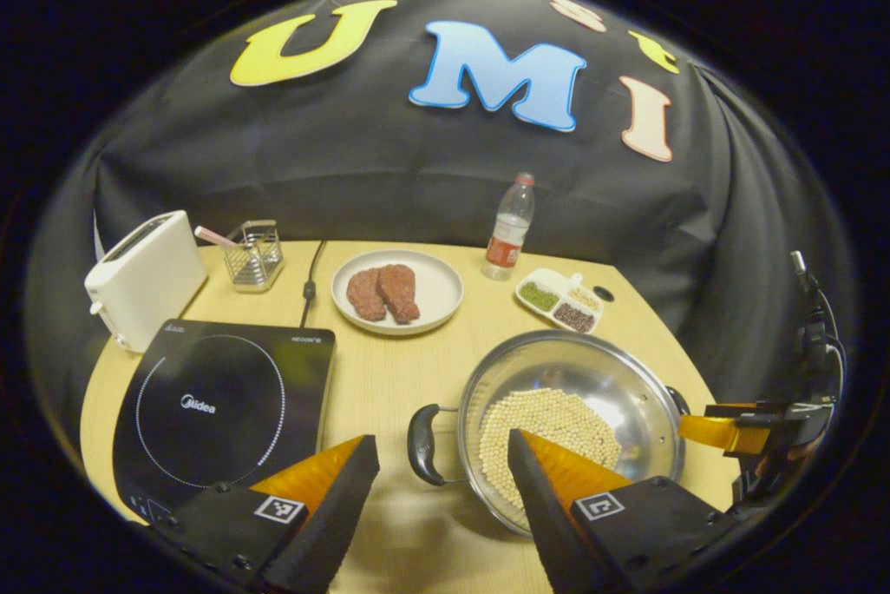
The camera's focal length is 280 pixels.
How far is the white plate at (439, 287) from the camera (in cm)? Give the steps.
True span ≈ 21.2 cm
Opposite edges: (332, 292), (462, 292)
Span in the image = 462 − 332 = 130 px
Depth = focal length × true span / span in the image = 280 × 21.2 / 130 = 45.7 cm
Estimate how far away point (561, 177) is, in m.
0.499
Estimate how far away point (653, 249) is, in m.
0.607
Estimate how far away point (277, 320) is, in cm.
38.0
